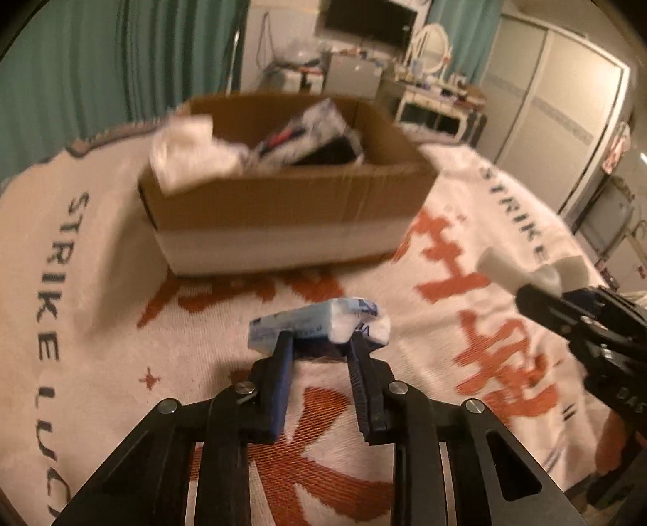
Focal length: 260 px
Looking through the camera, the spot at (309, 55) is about 122.2 centimeters away.
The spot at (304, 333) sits 11.5 centimeters from the camera.
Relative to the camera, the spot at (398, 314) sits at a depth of 22.0 centimeters.
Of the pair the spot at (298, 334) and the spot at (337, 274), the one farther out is the spot at (337, 274).
